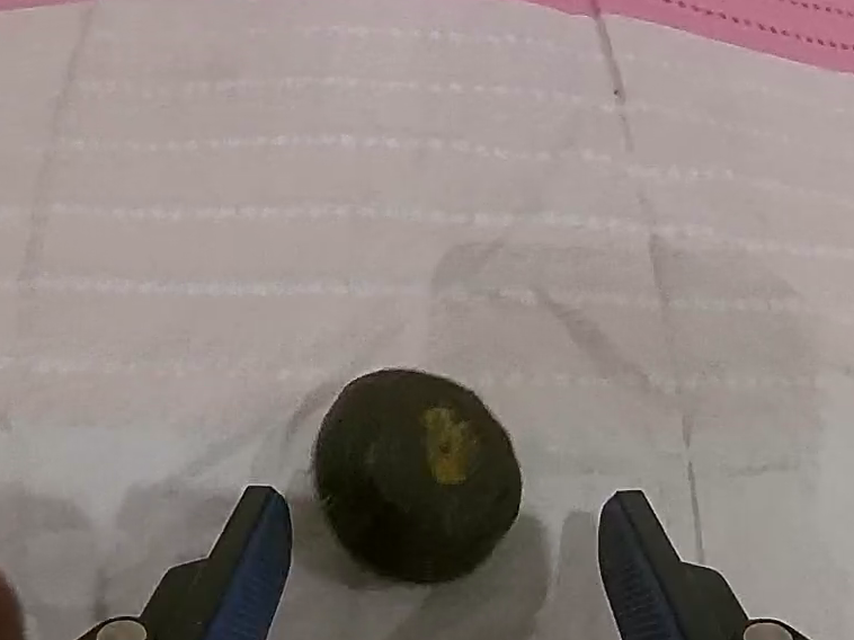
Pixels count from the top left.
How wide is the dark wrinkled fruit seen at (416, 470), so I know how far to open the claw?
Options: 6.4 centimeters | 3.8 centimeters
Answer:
3.8 centimeters
